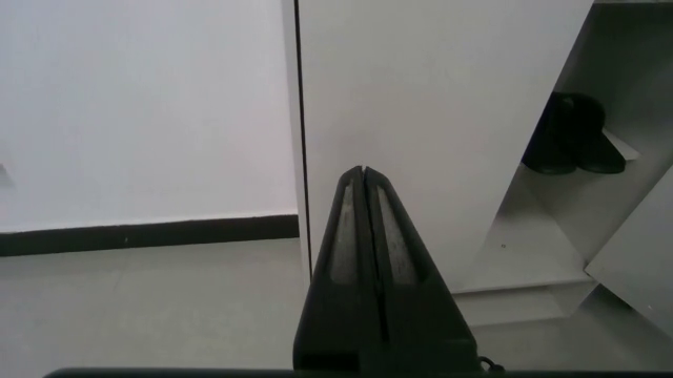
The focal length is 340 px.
(1) What's the distance from my viewpoint to the spot at pixel (x=492, y=297) (inches)? Tell me briefly.
Solution: Roughly 23.8 inches.
(2) What's the distance from my viewpoint to the spot at pixel (x=568, y=194) (inches)? Tell me briefly.
Solution: Roughly 21.9 inches.
(3) What's the distance from my viewpoint to the spot at pixel (x=643, y=79) (inches)? Tell me briefly.
Solution: Roughly 16.7 inches.
(4) What's the distance from my viewpoint to the spot at pixel (x=634, y=270) (inches)? Tell me briefly.
Solution: Roughly 17.6 inches.
